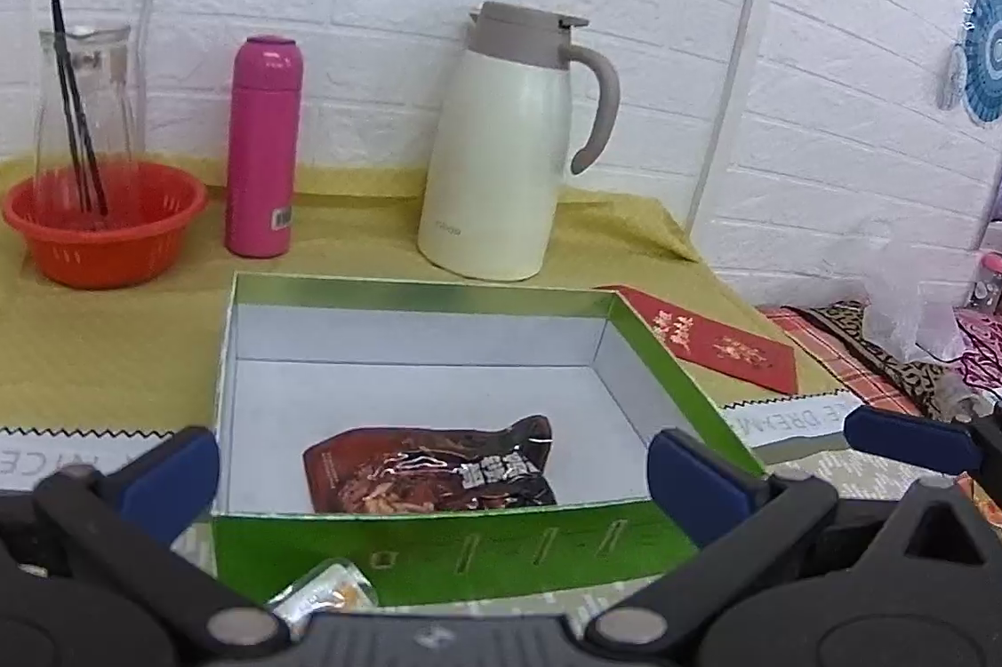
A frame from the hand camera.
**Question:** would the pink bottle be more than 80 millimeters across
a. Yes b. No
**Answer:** b. No

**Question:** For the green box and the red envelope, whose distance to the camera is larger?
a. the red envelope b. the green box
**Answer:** a. the red envelope

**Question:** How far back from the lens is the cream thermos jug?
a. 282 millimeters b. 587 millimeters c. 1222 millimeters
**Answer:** b. 587 millimeters

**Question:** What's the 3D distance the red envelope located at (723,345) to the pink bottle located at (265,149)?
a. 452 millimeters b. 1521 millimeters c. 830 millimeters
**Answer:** a. 452 millimeters

